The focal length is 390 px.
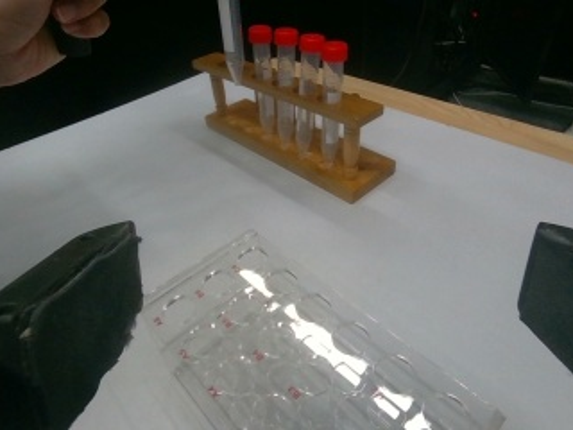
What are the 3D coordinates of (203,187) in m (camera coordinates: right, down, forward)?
(-0.085, -0.028, 0.400)

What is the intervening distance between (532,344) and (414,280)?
0.270ft

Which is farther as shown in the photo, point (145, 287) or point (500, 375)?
point (145, 287)

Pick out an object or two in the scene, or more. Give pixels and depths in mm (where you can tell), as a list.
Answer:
- wooden rack (305, 162): 395 mm
- clear well plate (296, 350)

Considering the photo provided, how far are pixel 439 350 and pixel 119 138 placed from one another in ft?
1.434

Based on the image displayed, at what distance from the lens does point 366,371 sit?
0.166m

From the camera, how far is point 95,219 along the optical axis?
373 millimetres

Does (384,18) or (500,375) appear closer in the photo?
(500,375)

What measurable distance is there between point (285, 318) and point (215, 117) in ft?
1.172

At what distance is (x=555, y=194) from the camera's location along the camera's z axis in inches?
13.70

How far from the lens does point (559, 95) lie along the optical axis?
5.895 feet

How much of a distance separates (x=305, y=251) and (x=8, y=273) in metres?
0.251

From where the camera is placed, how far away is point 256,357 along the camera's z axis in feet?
0.572

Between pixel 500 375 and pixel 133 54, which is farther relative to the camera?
pixel 133 54

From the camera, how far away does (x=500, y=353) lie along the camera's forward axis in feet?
0.783

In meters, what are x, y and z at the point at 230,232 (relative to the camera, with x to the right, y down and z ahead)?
(-0.050, 0.015, 0.344)

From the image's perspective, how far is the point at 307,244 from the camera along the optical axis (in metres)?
0.325

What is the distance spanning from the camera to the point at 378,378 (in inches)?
6.44
